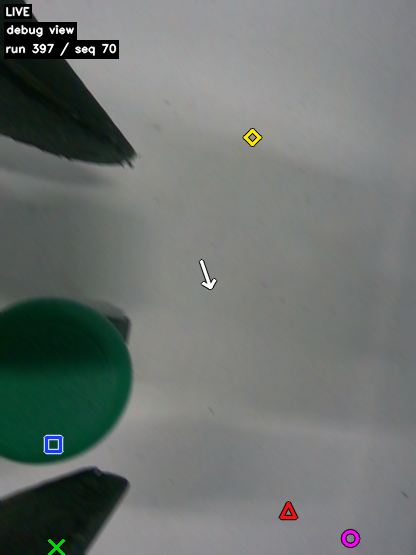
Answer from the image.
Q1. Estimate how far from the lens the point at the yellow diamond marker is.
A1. 18.0 cm

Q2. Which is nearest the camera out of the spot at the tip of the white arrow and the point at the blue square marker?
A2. The point at the blue square marker

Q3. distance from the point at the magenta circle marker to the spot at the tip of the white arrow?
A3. 15.4 cm

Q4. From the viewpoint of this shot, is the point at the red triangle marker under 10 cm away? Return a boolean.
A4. False

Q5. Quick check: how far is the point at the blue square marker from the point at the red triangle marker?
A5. 15.1 cm

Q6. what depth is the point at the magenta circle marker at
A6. 19.3 cm

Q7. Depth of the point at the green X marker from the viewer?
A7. 7.1 cm

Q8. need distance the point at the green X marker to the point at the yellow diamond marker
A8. 17.0 cm

